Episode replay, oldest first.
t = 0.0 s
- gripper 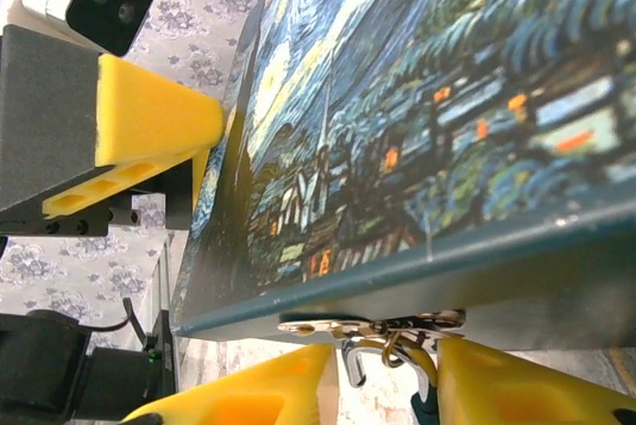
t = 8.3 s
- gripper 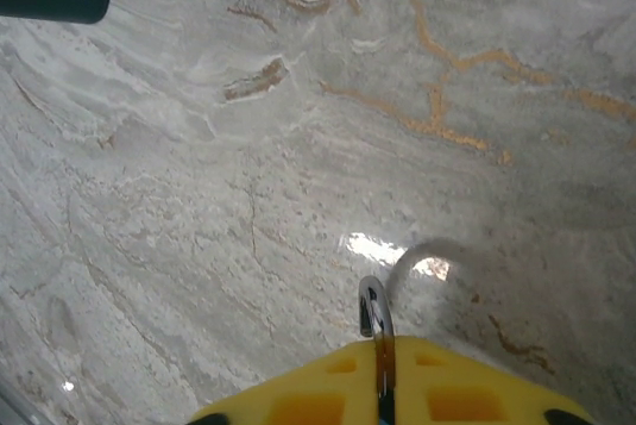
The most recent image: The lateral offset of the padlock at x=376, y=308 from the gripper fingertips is 2 millimetres to the left.
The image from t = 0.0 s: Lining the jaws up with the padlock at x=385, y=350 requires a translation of 0 millimetres to the left and 8 millimetres up.
